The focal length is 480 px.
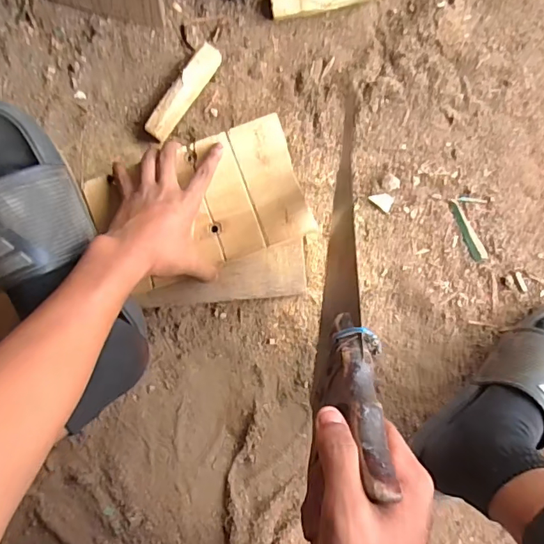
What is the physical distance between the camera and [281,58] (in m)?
0.623

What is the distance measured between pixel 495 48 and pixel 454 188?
0.181 meters

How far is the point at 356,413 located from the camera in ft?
0.915

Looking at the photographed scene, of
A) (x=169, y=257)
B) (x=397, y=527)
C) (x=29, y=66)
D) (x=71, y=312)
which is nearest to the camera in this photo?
(x=397, y=527)

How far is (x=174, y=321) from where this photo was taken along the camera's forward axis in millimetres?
590

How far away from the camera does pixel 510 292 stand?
0.576 m

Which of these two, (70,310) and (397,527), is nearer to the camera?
(397,527)

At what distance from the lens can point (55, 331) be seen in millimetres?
306

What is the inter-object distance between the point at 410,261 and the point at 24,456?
1.487 ft

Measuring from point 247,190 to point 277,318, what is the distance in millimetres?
168

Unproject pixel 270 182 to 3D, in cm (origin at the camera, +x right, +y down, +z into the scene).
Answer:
(-0.2, -9.2, 49.8)

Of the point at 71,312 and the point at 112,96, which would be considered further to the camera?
the point at 112,96

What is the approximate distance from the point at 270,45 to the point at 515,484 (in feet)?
1.825

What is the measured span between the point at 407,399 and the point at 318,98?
385 millimetres

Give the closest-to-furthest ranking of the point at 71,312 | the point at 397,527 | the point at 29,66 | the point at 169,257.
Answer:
1. the point at 397,527
2. the point at 71,312
3. the point at 169,257
4. the point at 29,66

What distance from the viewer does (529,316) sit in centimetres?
57.1

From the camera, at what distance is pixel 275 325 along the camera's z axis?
0.585 m

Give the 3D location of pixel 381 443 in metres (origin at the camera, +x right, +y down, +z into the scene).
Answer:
(0.060, 0.094, 0.264)

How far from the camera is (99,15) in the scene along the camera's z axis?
625 mm

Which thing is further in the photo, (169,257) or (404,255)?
(404,255)

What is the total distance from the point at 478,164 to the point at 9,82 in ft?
1.995

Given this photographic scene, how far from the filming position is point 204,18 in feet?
2.053

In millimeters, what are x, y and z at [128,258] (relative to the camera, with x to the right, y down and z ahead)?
(-114, -11, 381)
